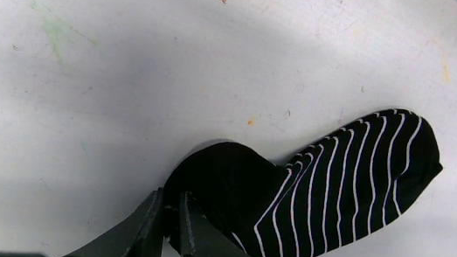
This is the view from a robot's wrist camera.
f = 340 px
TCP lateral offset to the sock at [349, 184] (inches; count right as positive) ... 4.0
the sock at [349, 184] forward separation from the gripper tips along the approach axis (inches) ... 1.3
